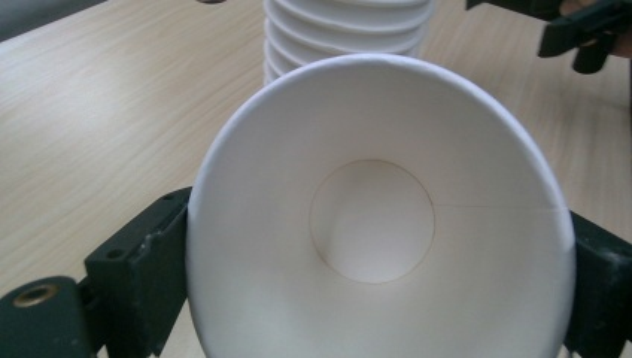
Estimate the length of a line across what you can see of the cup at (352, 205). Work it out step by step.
Real size ≈ 8.1 cm
Endpoints: (188, 205), (565, 205)
Apparent size = 565 − 188 = 377 px
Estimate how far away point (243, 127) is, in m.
0.075
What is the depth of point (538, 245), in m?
0.066
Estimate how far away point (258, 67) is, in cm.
34.3
